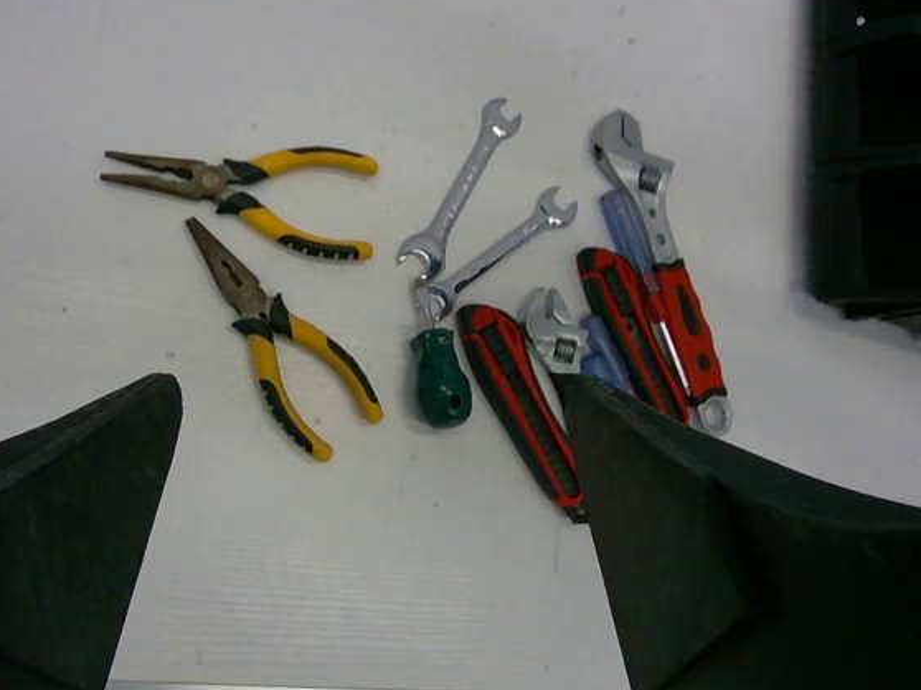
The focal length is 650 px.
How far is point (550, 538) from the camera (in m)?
0.418
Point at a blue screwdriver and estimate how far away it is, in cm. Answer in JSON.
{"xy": [623, 228], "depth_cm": 47.1}
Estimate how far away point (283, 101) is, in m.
0.414
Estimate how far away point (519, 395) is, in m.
0.413
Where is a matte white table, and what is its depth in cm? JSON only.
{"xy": [81, 28], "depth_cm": 38.1}
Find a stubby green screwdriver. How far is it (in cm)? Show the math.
Location: (441, 380)
Opposite edges: (437, 327), (446, 426)
Apparent span = √((446 - 437)² + (426 - 327)²) = 99 px
Real span ≈ 6.0 cm
Depth = focal length · real span / apparent span = 650 · 6.0 / 99 = 39.4 cm
